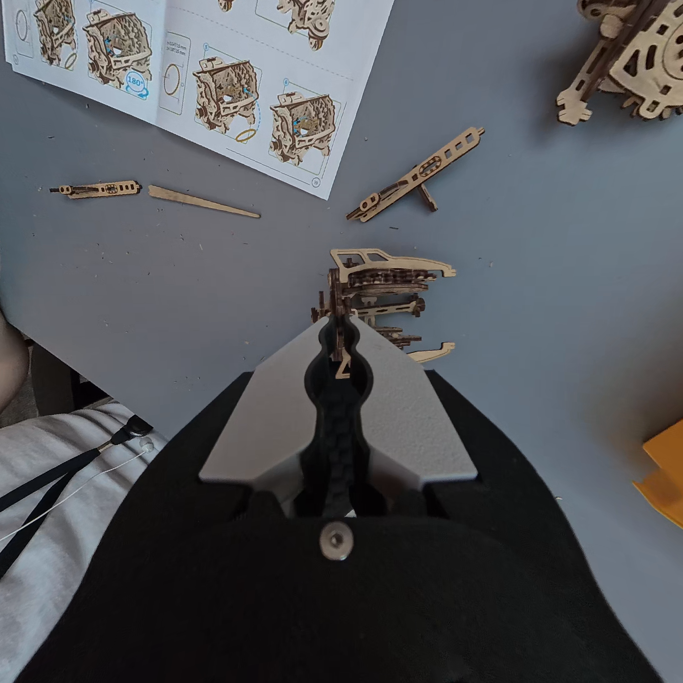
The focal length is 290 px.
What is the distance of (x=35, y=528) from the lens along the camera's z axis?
274 mm

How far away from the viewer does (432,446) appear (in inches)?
2.80

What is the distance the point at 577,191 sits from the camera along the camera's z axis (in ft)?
0.555

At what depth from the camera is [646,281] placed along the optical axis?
0.568 feet

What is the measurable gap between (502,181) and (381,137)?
0.082 metres

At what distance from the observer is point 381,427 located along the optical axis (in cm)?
7.6

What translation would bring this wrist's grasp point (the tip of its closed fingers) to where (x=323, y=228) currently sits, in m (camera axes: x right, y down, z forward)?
(-0.012, -0.072, 0.063)

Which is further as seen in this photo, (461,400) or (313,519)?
(461,400)

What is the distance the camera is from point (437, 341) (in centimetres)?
21.9

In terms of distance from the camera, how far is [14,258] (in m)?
0.312

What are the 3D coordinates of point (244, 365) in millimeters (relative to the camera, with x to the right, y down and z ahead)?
(-93, 23, 275)

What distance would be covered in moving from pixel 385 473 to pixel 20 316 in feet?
1.579

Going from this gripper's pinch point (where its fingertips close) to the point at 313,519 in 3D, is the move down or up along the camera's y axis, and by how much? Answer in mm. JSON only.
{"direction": "down", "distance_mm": 46}

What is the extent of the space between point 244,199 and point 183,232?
67 mm

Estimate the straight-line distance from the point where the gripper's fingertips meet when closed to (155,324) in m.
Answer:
0.230

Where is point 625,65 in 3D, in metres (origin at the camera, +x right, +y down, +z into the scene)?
(0.133, -0.129, 0.134)

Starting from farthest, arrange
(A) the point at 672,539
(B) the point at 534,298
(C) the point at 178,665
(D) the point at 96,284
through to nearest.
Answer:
(D) the point at 96,284, (A) the point at 672,539, (B) the point at 534,298, (C) the point at 178,665

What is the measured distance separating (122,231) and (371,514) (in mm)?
349

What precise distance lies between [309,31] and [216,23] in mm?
63

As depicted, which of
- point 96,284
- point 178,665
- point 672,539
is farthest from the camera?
point 96,284

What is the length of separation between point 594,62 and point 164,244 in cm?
30.8

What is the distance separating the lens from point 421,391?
3.44 inches

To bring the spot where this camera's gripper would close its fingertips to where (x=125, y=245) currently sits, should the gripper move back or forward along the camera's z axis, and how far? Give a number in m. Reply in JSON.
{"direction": "forward", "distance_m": 0.116}

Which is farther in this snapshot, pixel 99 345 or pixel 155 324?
pixel 99 345

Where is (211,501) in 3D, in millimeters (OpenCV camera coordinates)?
(-27, 33, 60)

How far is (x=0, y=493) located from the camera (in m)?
0.288

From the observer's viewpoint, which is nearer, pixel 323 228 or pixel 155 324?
pixel 323 228
